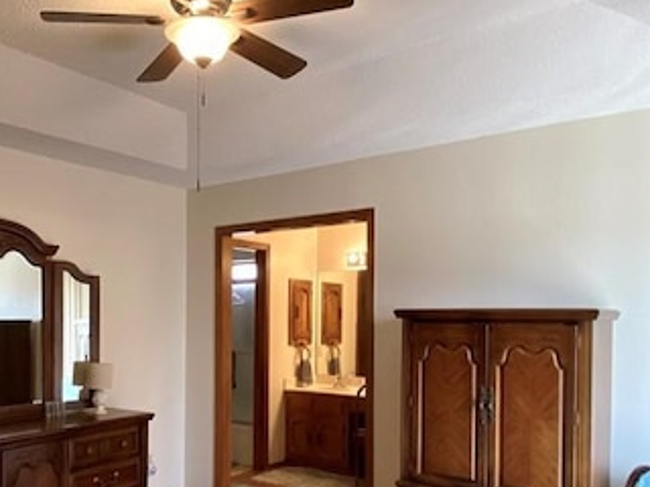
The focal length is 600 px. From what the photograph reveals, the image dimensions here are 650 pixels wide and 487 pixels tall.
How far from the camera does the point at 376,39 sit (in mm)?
2937

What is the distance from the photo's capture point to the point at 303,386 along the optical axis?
5862 millimetres

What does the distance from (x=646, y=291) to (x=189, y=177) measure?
3.00 metres

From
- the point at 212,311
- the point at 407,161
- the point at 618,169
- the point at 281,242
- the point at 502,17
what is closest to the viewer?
the point at 502,17

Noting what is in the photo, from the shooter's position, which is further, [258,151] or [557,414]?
[258,151]

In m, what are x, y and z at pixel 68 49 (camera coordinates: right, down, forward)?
(-1.24, -0.91, 2.91)

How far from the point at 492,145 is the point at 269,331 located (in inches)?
111

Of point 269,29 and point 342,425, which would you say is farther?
point 342,425

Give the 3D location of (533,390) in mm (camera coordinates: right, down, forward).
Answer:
(957, 701, 2880)

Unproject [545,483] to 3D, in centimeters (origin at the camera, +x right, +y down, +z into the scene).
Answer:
(101, 113, 281)

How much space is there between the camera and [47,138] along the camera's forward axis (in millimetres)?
3486

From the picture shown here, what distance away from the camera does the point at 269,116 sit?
3.76 metres

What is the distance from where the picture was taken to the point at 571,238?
3369 millimetres

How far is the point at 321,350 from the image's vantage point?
626cm

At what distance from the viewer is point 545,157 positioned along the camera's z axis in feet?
11.4

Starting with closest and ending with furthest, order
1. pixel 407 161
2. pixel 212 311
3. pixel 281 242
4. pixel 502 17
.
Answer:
pixel 502 17
pixel 407 161
pixel 212 311
pixel 281 242

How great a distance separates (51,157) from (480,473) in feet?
10.4

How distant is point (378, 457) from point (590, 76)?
2.41 metres

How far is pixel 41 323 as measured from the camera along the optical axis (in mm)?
3664

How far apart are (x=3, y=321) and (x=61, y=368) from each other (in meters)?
0.50

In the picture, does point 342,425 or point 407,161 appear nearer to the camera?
point 407,161

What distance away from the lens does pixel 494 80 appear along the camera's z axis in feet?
10.5

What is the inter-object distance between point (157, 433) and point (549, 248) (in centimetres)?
305
